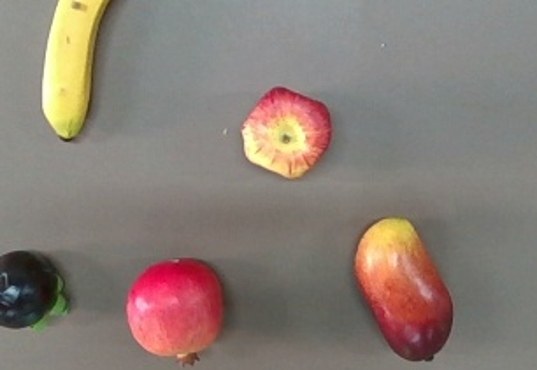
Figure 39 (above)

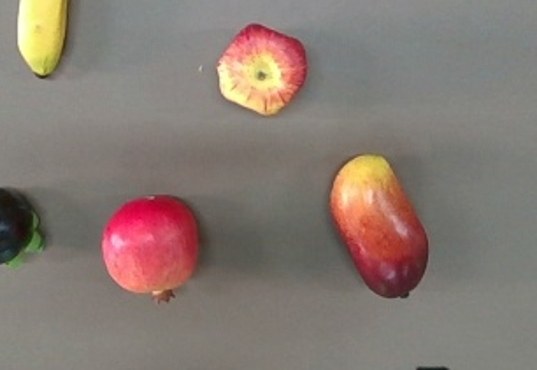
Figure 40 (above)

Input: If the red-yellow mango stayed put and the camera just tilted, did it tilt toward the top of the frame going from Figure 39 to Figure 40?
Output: No
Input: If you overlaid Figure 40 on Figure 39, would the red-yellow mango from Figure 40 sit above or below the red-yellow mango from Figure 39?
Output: Above
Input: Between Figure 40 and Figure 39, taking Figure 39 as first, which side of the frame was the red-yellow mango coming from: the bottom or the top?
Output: The bottom
